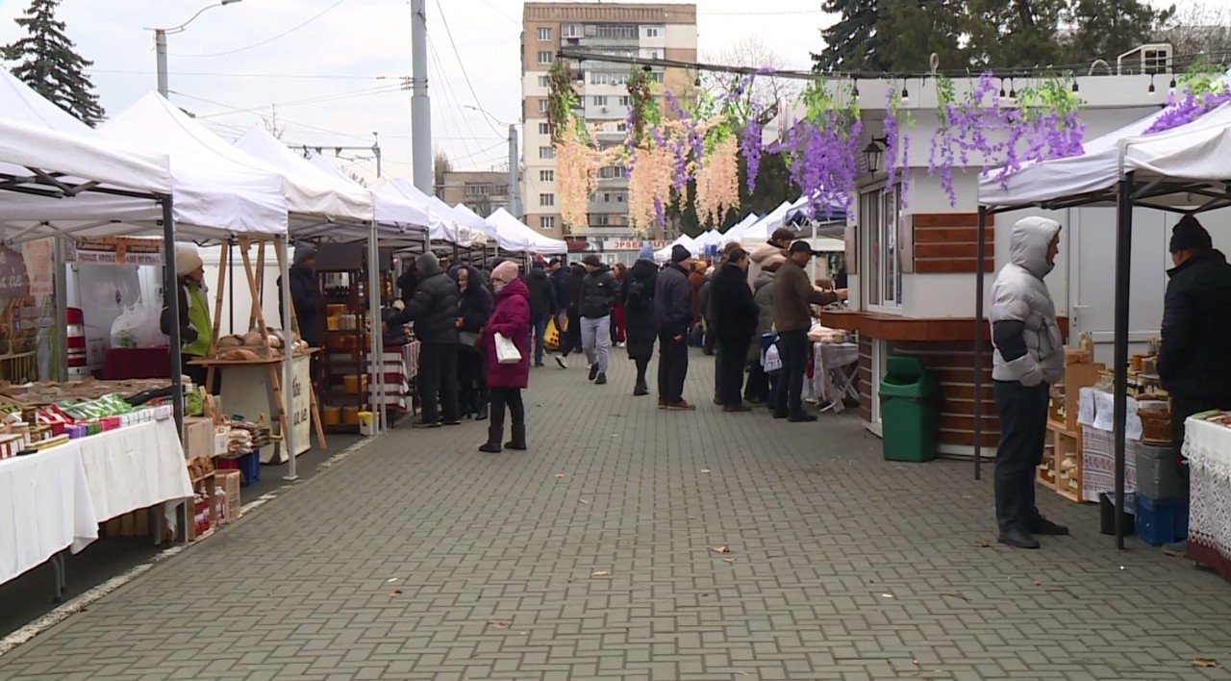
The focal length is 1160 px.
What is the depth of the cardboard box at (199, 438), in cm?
775.4
